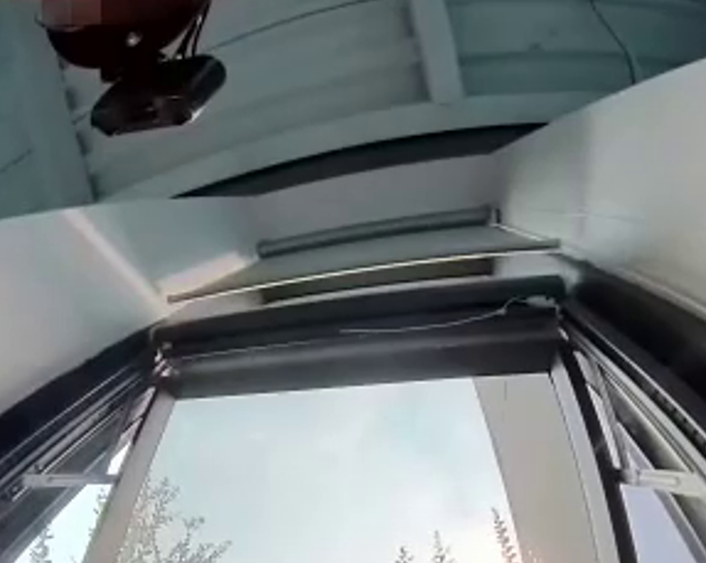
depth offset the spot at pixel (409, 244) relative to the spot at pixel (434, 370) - 18.0 in.
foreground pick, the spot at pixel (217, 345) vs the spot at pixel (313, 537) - The spot at pixel (313, 537).
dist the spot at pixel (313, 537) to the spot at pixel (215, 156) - 52.3 in.
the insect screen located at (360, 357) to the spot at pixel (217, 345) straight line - 9.3 in.
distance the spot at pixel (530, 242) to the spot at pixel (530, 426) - 12.6 in.
